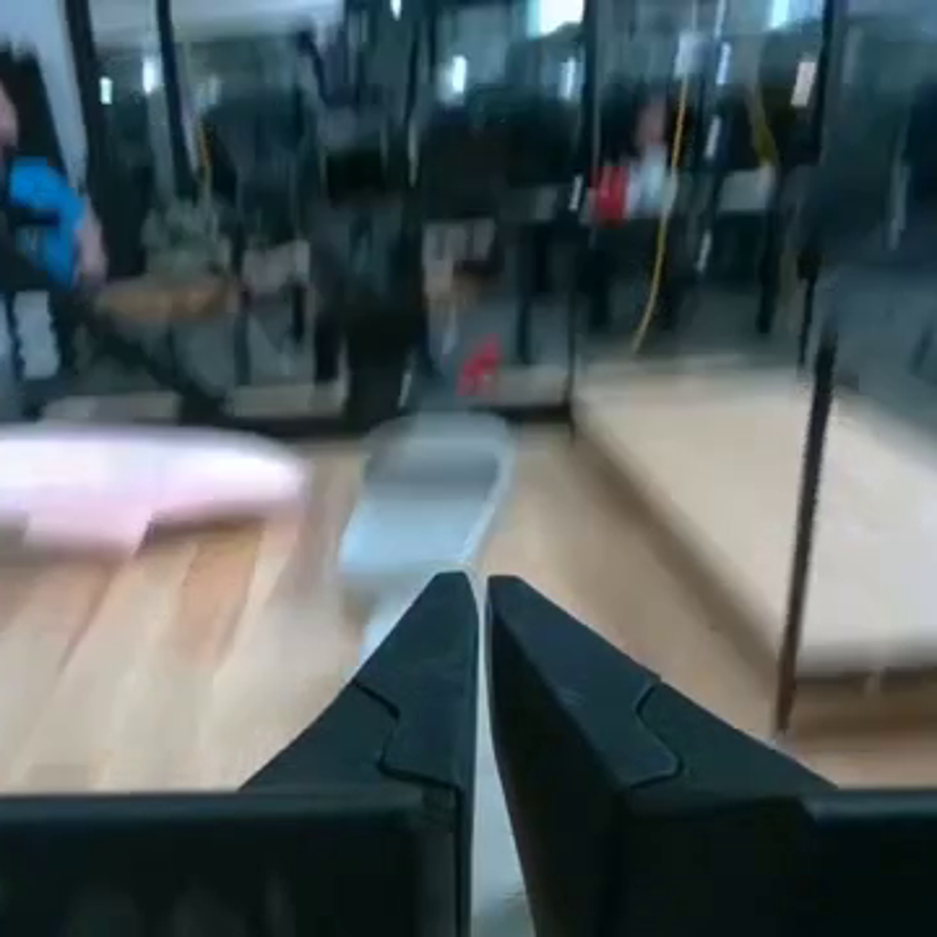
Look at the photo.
Work out how far left or right the black rod near (800, 547) is from the claw.
139mm to the right
How far must the end effector move forward until its tips are level with the black rod near (800, 547)?
about 204mm
